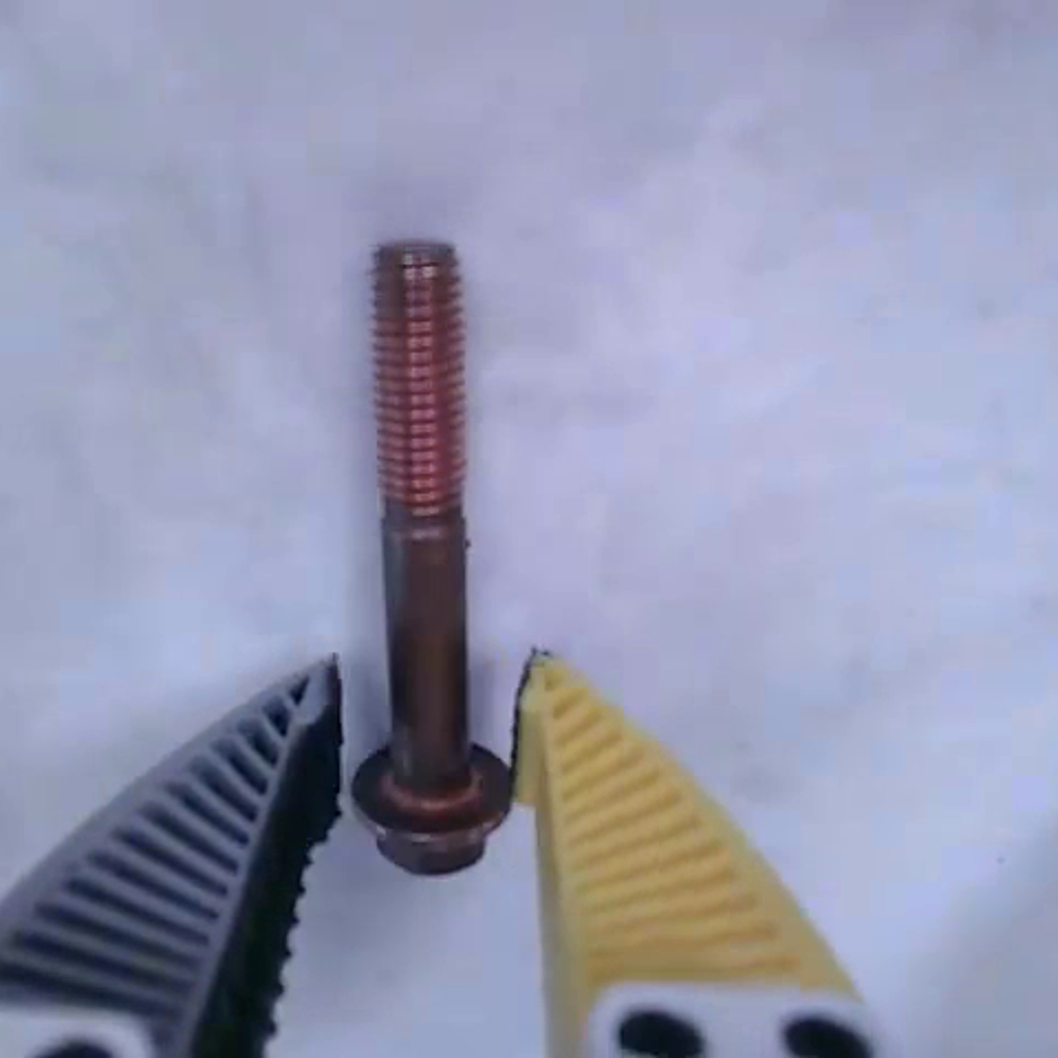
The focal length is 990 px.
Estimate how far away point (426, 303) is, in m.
0.110
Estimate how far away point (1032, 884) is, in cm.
16.4
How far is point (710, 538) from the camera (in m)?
0.129
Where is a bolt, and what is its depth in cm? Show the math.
Pixel: (426, 510)
Opposite edges: (432, 243), (432, 876)
Size in pixels = 876 - 243 = 633 px
Actual size: about 7.6 cm
Distance = focal length * actual size / size in pixels = 990 * 7.6 / 633 = 11.9 cm
